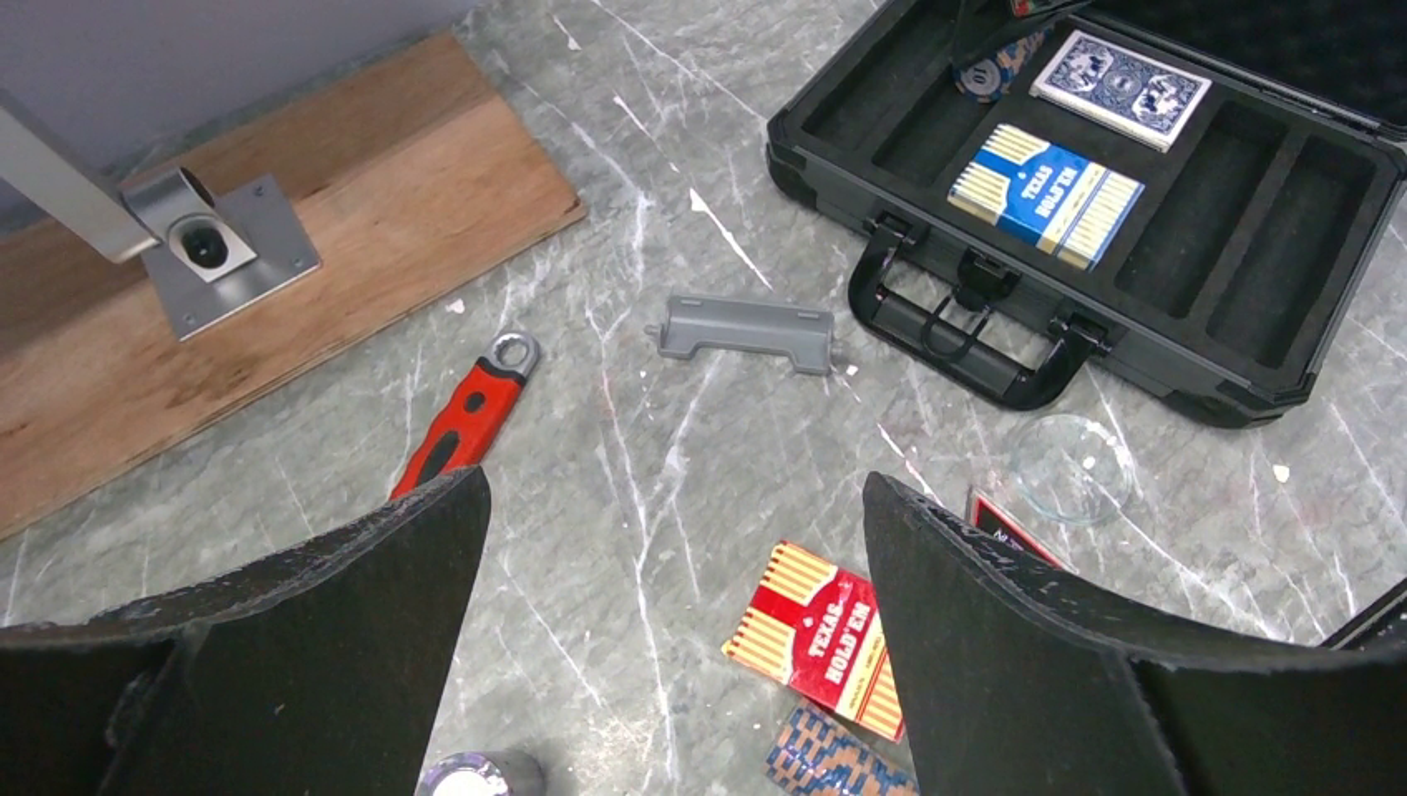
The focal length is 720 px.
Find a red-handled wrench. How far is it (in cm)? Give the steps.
Position in the image: (472, 418)
Opposite edges: (445, 407), (493, 437)
Apparent size = √((493 − 445)² + (437 − 407)²) = 57 px
True size ≈ 3.5 cm
Depth = focal length × true size ÷ apparent size = 720 × 3.5 ÷ 57 = 44.2 cm
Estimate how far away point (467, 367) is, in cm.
45.2
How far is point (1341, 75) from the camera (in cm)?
43.6
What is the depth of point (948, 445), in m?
0.415
